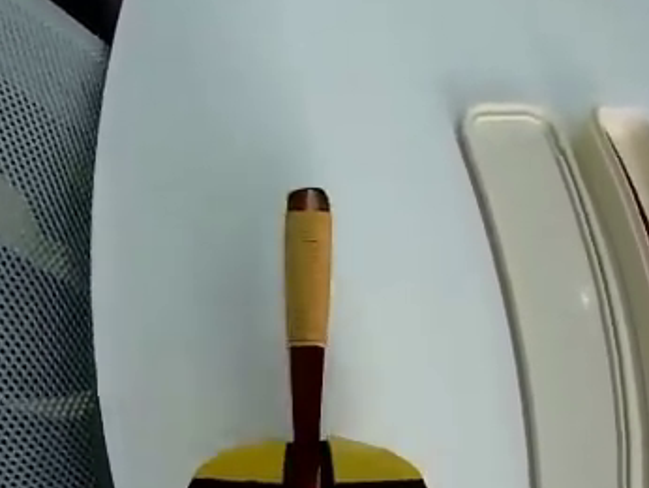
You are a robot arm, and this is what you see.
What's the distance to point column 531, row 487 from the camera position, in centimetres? approximately 12.2 centimetres
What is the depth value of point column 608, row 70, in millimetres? approximately 198 millimetres
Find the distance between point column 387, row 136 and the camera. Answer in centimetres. approximately 16.7 centimetres
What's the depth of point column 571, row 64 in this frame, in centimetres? approximately 19.5 centimetres
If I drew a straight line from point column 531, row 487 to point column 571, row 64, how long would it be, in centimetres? approximately 23.2 centimetres
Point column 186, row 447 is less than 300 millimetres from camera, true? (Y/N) Y
